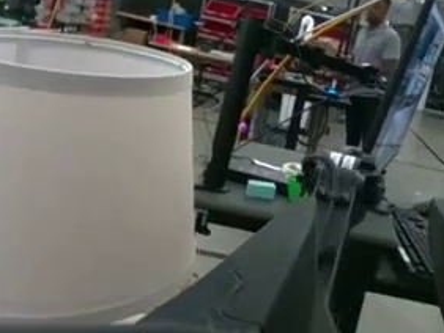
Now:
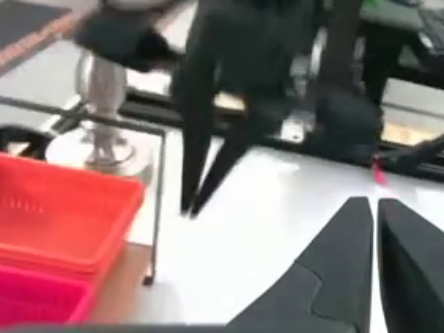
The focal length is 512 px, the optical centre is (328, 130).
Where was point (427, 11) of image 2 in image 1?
[401, 212]
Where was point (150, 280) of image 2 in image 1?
out of view
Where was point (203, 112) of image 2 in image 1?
out of view
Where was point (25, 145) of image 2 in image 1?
out of view
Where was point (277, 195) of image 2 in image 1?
out of view
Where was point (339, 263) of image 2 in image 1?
on the gripper
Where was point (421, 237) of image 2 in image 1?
on the gripper
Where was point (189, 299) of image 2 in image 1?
out of view
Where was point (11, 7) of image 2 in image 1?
out of view
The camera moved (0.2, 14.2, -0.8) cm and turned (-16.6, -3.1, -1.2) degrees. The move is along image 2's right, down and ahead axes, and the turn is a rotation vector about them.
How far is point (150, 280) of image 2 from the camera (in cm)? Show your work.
Same point in image 1: out of view, so can't triangulate
Depth: about 51.5 cm
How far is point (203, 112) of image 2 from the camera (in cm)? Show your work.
Same point in image 1: out of view, so can't triangulate
Depth: about 30.8 cm
